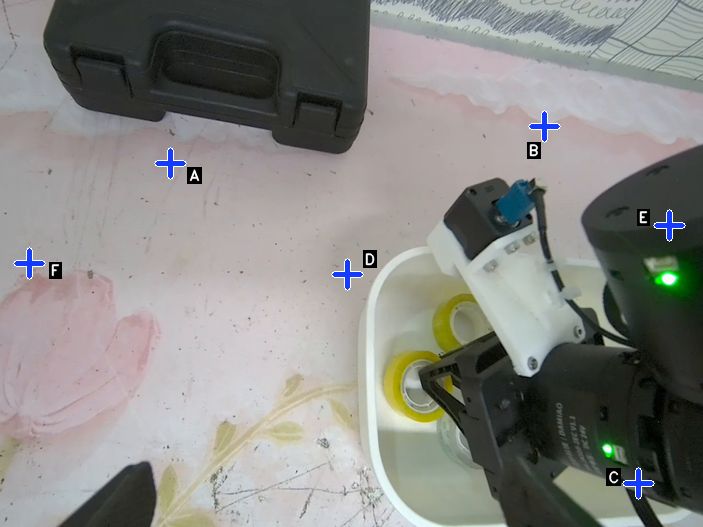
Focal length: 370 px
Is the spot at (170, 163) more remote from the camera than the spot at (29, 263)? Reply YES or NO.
YES
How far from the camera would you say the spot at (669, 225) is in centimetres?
about 10.9cm
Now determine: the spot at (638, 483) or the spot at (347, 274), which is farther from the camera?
the spot at (347, 274)
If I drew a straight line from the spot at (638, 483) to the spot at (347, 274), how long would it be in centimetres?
about 21.1cm
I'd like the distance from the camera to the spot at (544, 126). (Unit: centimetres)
about 41.8cm
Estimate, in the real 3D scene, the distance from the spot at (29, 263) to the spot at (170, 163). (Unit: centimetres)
about 12.3cm
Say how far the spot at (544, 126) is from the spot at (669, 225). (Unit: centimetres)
about 35.5cm
